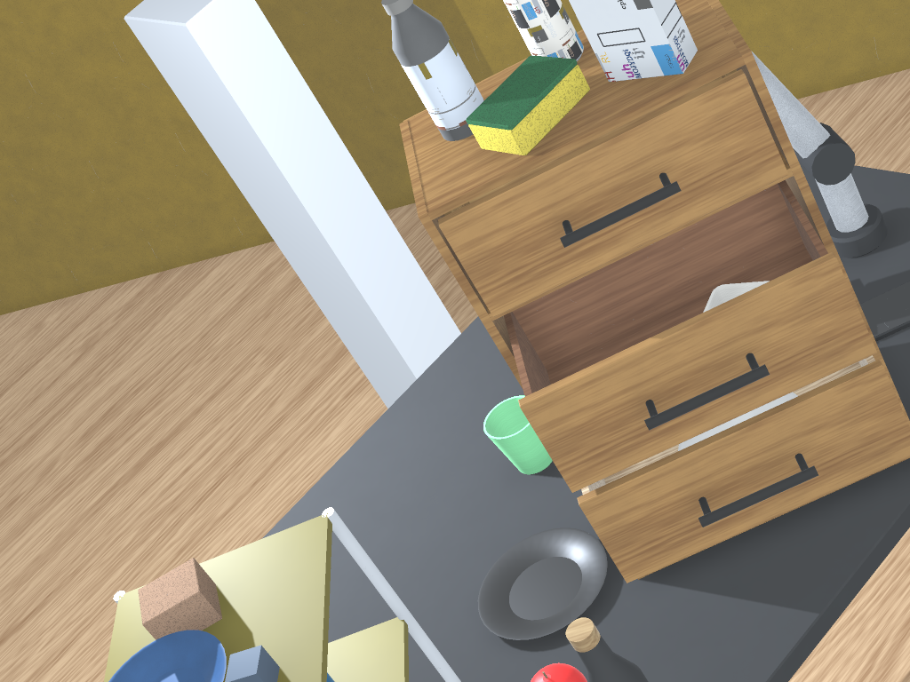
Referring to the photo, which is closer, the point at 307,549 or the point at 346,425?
the point at 307,549

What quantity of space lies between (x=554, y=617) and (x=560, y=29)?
709 millimetres

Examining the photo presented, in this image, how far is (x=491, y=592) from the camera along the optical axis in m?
2.074

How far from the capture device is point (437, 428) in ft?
7.864

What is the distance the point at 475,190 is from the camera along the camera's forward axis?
166.5 cm

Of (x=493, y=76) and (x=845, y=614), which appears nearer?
(x=493, y=76)

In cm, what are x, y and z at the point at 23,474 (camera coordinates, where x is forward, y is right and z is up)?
(475.0, -123.5, -38.3)

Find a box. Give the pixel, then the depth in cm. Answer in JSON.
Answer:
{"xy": [179, 601], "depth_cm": 168.4}

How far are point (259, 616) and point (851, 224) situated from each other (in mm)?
1012

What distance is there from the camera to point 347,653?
184.8 centimetres

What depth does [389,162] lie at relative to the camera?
4.785 m

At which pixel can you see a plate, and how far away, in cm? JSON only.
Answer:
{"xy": [542, 583], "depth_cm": 205.5}

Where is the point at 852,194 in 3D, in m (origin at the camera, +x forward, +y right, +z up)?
(2.206, 0.529, 0.194)

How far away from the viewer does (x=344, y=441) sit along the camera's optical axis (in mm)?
4145

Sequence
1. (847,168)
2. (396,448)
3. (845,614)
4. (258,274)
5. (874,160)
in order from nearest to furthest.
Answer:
(847,168) < (396,448) < (845,614) < (874,160) < (258,274)

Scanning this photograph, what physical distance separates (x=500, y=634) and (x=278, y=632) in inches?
16.99

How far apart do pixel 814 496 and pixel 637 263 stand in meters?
0.312

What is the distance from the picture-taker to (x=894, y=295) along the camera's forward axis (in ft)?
7.032

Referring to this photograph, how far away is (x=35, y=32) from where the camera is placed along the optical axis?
4736 mm
